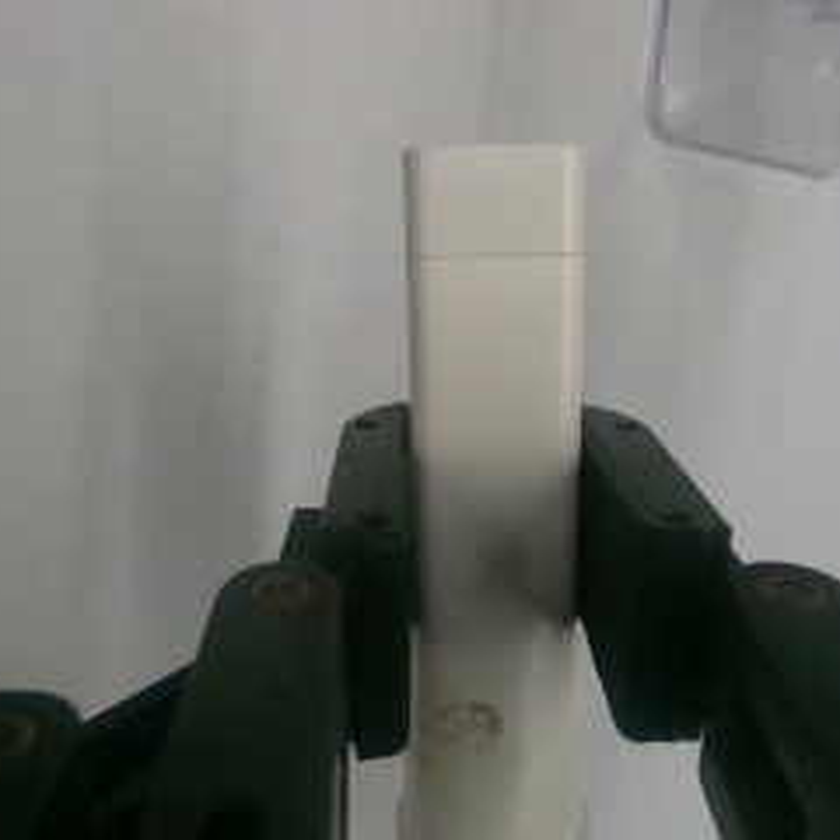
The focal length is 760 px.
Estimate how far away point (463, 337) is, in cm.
7.3
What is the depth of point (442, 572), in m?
0.08
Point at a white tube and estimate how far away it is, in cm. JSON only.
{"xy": [491, 194], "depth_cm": 7.1}
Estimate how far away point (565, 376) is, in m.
0.07
